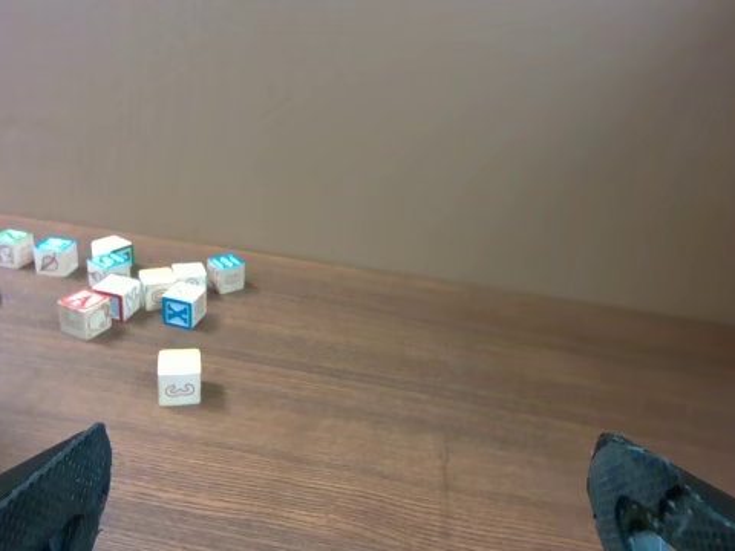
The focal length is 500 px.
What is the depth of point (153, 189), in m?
0.62
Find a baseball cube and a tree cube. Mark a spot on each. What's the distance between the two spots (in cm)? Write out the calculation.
Baseball cube: pixel (118, 288), depth ~ 45.1 cm
Tree cube: pixel (84, 306), depth ~ 41.9 cm
Gap across the image ~ 2.0 cm
Depth gap = 45.1 - 41.9 = 3.2 cm
Distance = sqrt(gap across the image**2 + depth gap**2) = sqrt(2.0**2 + 3.2**2) = 3.8 cm
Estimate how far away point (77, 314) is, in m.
0.42
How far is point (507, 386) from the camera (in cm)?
45.0
